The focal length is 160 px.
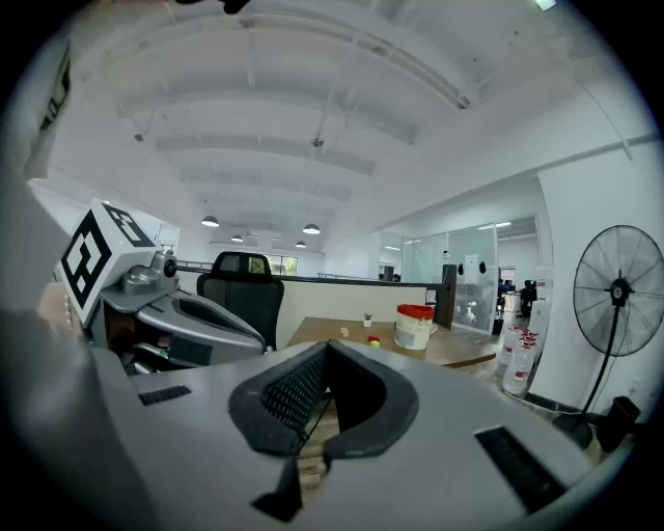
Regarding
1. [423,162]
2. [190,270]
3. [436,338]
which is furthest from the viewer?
[423,162]

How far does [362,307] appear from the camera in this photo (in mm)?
1236

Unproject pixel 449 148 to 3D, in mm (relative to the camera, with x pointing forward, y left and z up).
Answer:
(1595, -1698, 1610)

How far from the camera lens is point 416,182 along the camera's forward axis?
229.2 centimetres

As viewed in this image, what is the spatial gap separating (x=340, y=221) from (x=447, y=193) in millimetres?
4012

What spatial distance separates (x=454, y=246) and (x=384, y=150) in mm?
2866

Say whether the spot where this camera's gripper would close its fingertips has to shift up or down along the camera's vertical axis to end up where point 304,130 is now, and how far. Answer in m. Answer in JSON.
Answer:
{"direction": "up", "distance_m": 2.655}

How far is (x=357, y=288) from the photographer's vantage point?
124.3cm

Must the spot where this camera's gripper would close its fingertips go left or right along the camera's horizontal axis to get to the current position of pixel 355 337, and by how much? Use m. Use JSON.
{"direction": "right", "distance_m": 0.146}

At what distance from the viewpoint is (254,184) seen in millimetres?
3942

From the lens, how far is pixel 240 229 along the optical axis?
561.3 centimetres

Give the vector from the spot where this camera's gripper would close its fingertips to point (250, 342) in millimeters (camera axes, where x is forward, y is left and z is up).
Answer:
(7, 59, -14)

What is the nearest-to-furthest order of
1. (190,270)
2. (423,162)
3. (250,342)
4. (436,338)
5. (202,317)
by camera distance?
(250,342) → (202,317) → (436,338) → (190,270) → (423,162)

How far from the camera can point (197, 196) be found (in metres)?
3.981

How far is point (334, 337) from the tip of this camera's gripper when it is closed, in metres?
0.764

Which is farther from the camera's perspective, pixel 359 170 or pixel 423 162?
pixel 359 170

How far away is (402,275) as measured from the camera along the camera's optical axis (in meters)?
4.525

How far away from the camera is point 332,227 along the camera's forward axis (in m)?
5.843

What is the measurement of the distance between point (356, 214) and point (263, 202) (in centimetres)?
302.9

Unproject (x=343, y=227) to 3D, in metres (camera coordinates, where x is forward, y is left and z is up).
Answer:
(5.283, -0.490, 1.198)

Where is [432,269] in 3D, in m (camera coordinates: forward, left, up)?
(3.946, -2.881, -0.187)

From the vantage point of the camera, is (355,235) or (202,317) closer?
(202,317)

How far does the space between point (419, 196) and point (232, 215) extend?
19.213ft

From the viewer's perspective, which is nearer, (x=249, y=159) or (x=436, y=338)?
(x=436, y=338)

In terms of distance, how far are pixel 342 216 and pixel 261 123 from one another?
12.238 feet

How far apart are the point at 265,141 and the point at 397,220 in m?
3.255

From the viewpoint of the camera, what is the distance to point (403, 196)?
8.650 feet
